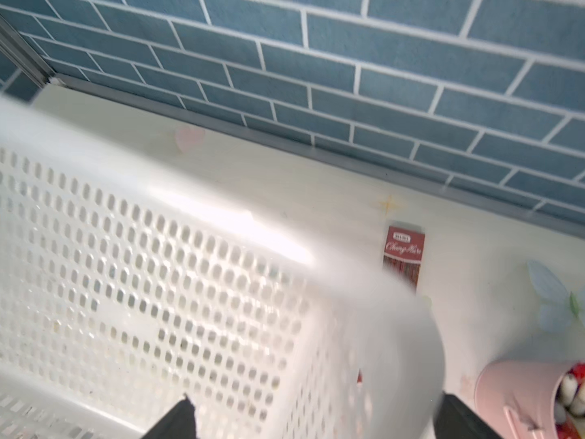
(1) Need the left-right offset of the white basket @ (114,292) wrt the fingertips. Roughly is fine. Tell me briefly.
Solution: Should be 158 millimetres left.
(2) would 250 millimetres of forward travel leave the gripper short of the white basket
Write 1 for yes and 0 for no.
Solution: 0
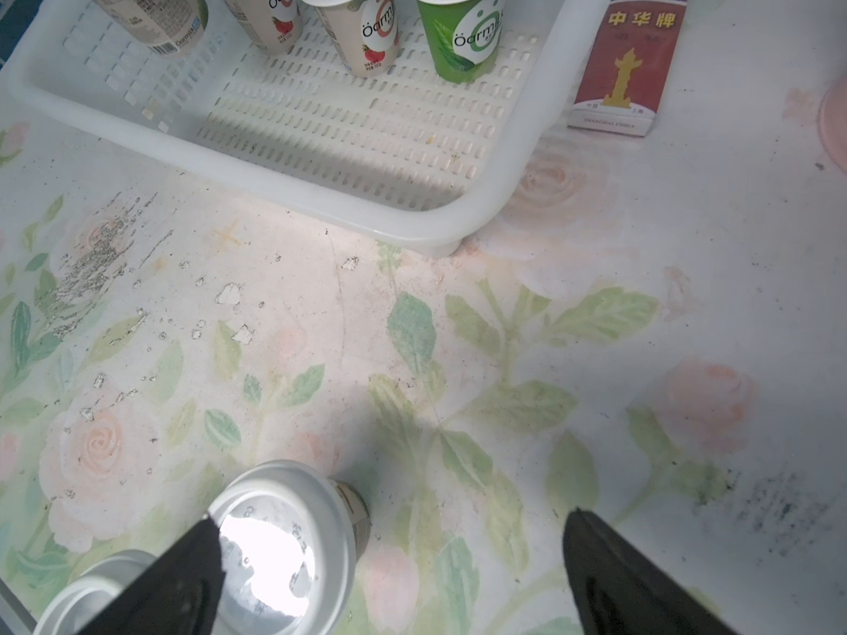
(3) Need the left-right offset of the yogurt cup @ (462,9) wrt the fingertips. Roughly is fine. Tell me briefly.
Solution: Should be 43 millimetres right.
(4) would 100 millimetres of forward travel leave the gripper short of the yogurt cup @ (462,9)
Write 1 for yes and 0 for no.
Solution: 1
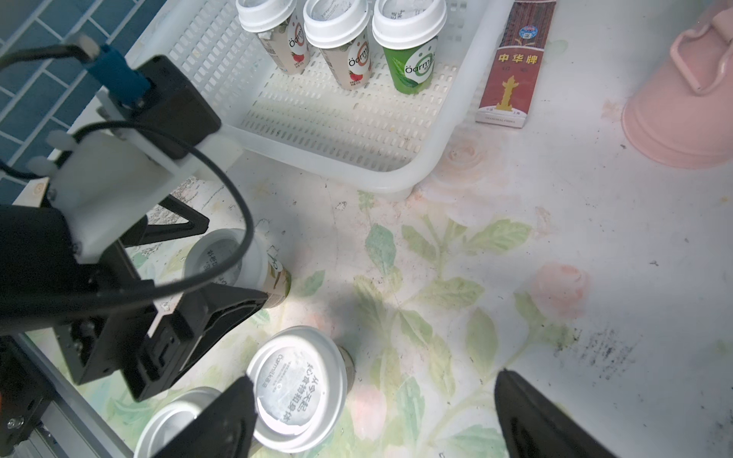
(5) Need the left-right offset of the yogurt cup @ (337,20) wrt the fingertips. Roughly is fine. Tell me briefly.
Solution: Should be 35 millimetres left.
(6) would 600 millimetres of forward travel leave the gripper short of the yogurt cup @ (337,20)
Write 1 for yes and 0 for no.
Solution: 0
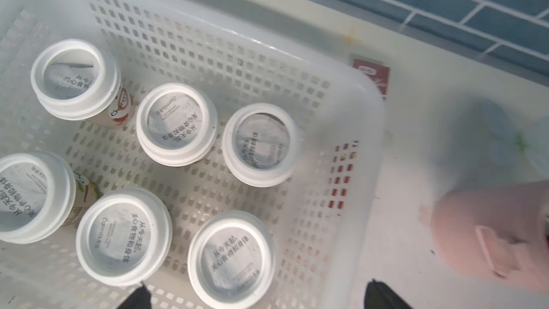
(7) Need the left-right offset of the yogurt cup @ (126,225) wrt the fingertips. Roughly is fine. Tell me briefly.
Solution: Should be 107 millimetres left.
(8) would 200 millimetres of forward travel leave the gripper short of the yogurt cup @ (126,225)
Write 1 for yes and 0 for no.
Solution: 0
